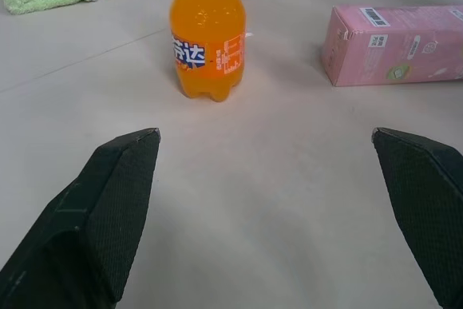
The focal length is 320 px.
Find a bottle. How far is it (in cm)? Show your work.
Location: (207, 21)
Opposite edges: (169, 14), (245, 13)
Size in pixels = √((245 - 169)² + (14 - 13)²) = 76 px
Physical size ≈ 5.4 cm
Depth = focal length × physical size / size in pixels = 320 × 5.4 / 76 = 22.7 cm
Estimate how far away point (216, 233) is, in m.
0.182
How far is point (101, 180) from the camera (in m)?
0.065
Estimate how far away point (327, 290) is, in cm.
15.8
